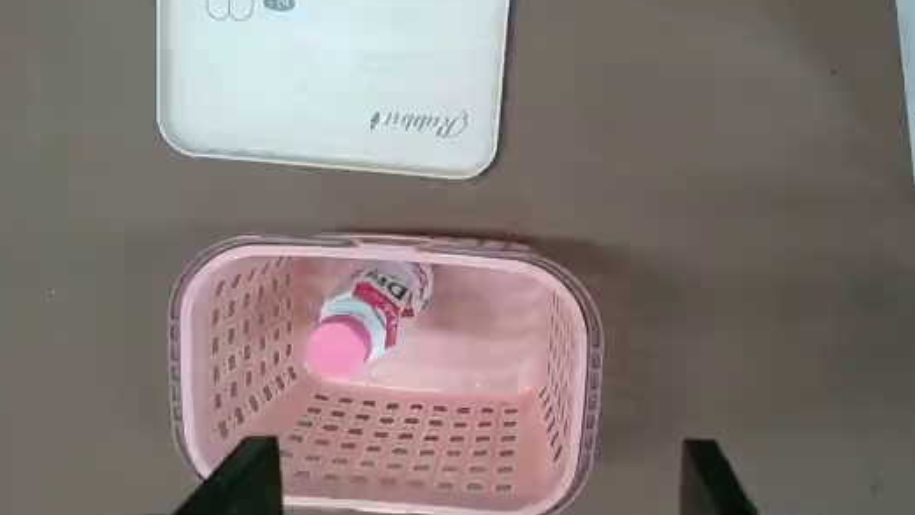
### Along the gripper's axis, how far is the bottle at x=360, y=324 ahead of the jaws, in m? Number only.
0.285

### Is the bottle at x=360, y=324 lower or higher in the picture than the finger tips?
higher

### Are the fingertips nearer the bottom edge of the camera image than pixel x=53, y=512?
no

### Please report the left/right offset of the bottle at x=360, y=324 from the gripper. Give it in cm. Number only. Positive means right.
-10.1

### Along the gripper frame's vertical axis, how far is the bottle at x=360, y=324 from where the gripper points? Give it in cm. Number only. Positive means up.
-4.9

